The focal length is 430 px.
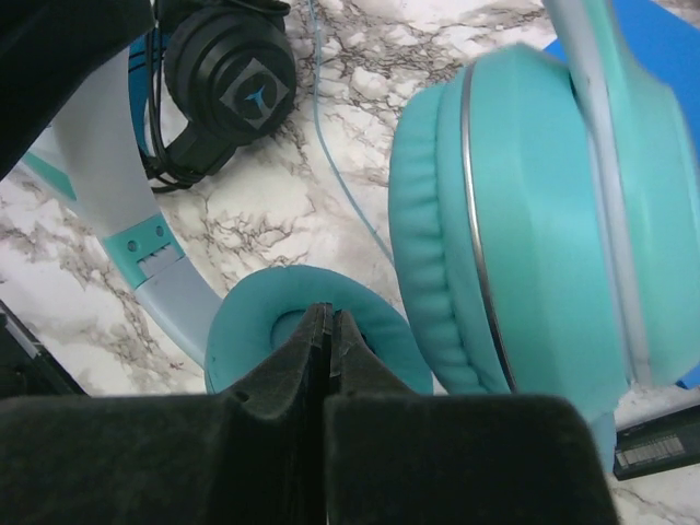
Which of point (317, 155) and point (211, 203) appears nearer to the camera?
point (317, 155)

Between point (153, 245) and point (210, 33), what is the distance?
19.8 cm

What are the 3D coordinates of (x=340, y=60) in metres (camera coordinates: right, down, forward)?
(-0.011, -0.180, 0.374)

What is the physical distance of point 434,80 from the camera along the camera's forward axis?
34.1 centimetres

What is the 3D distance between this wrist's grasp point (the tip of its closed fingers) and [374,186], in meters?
0.207

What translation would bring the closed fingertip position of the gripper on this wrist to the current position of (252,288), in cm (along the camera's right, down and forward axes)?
(-3.1, -1.1, 0.7)

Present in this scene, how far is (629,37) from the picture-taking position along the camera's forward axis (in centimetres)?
29.1

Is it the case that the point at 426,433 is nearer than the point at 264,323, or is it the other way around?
the point at 426,433

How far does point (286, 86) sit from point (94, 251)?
257 mm

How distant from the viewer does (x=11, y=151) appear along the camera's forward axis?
4.42 inches

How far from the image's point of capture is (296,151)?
1.213 feet

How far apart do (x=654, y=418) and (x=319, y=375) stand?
0.821 feet

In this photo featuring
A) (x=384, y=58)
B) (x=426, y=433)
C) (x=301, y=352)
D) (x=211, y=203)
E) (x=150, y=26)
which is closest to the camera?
(x=426, y=433)

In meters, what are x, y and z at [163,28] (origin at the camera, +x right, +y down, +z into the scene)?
(-0.167, -0.208, 0.372)

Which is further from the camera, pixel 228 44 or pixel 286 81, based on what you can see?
pixel 286 81

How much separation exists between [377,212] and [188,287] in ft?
0.614

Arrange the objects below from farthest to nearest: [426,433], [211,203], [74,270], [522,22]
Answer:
1. [74,270]
2. [211,203]
3. [522,22]
4. [426,433]

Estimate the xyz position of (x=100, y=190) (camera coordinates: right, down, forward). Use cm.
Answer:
(-9.3, -2.8, 15.6)

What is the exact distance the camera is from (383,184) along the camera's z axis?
1.103 ft

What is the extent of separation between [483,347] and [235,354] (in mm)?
77

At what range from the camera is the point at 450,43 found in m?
0.343

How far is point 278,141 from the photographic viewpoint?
0.378m

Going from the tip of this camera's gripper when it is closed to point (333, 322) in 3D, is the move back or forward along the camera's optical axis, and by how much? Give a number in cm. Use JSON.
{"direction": "back", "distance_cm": 2.0}

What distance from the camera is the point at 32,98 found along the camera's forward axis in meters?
0.116

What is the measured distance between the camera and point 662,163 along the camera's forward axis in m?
0.101

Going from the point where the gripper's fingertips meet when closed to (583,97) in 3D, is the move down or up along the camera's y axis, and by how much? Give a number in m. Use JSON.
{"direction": "up", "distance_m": 0.061}

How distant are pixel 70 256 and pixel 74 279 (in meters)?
0.027
